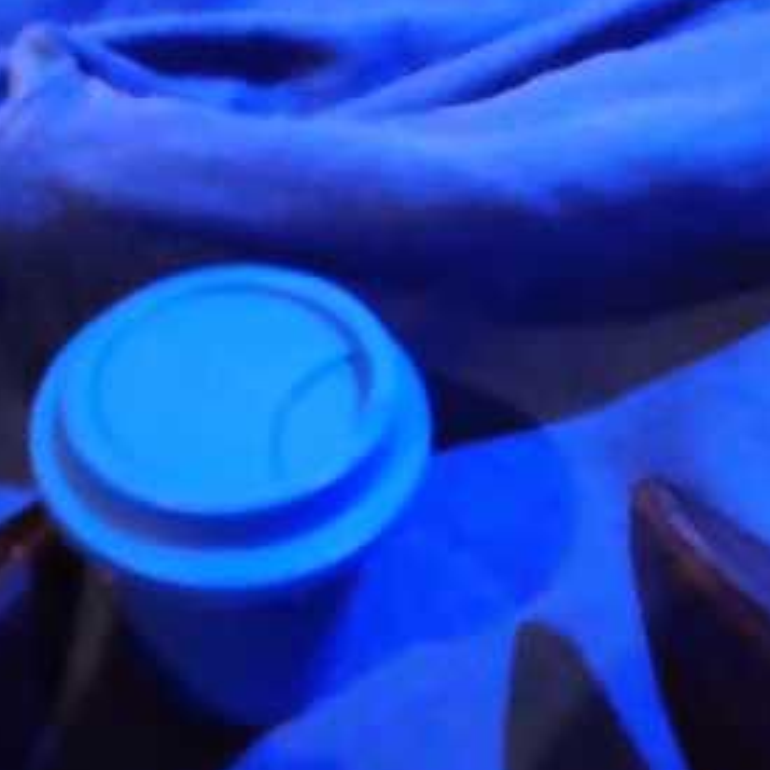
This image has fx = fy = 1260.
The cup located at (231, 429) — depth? Approximately 110 millimetres
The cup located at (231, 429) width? Approximately 33 millimetres
